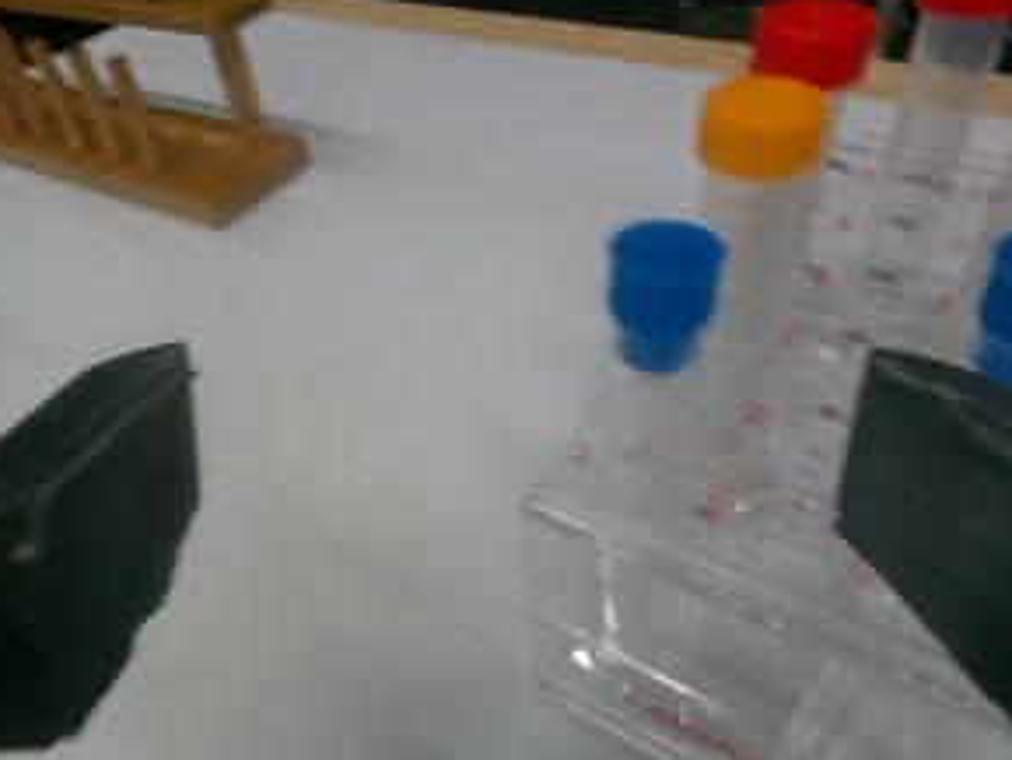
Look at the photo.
The blue cap at (667,250) stays where it is. Does the wooden tube rack at (187,162) need to be moved left or right to reach it?
right
Is the gripper opening of 3 cm wide enough to fit around the blue cap at (667,250)?
yep
When the blue cap at (667,250) is moved over to the wooden tube rack at (187,162), does it end up farther from the camera or closer to it?
farther
